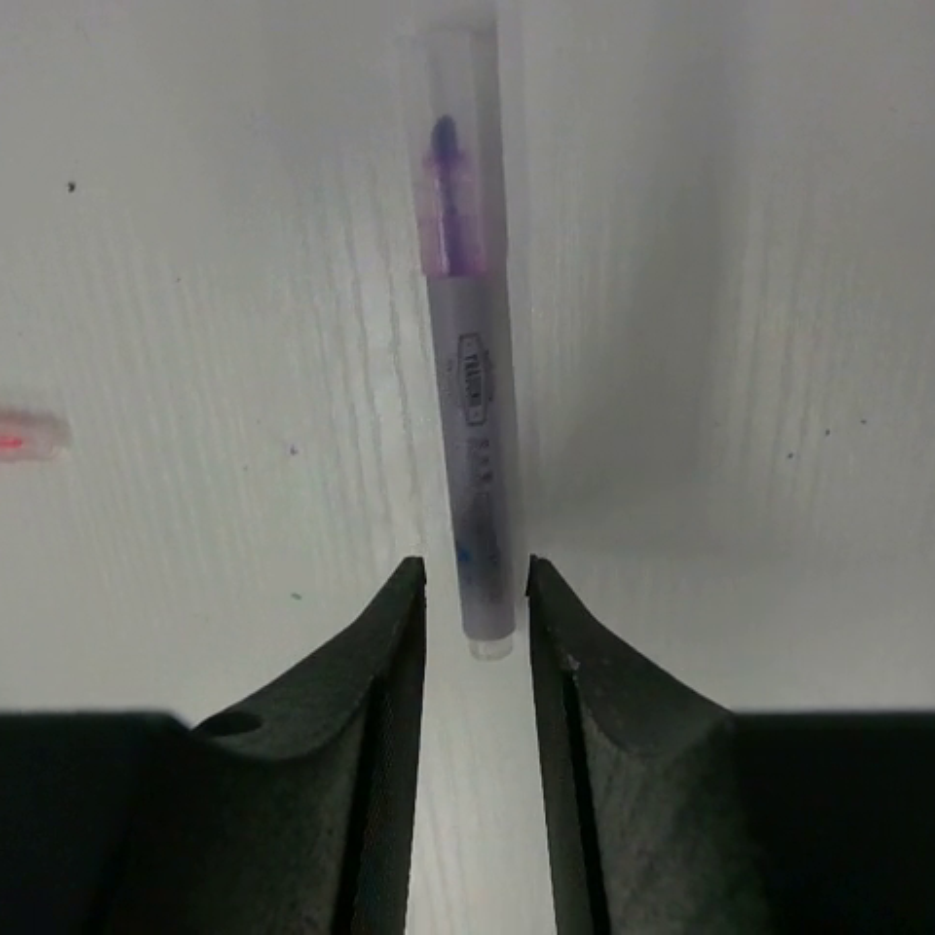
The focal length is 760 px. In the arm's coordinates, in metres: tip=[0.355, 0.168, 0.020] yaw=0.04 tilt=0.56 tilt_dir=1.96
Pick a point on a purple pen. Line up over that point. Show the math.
Purple pen: at (447, 76)
Going straight down, the gripper lands at: (480, 564)
Gap right in the picture: about -0.006 m
Gap up in the picture: about 0.089 m
Picture right, in the arm's axes = (cos(yaw), sin(yaw)) = (cos(0.04), sin(0.04)) = (0.999, 0.040)
Picture up, in the arm's axes = (-sin(yaw), cos(yaw)) = (-0.040, 0.999)
Move = gap right * picture right + gap up * picture up = -0.006 * (0.999, 0.040) + 0.089 * (-0.040, 0.999) = (-0.010, 0.089) m
Target = tip + move = (0.355, 0.168) + (-0.010, 0.089) = (0.345, 0.257) m
Length of the move = sqrt((-0.010)^2 + 0.089^2) = 0.090 m
Lined up to begin with (within 0.02 m)? 0.090 >= 0.02, so no
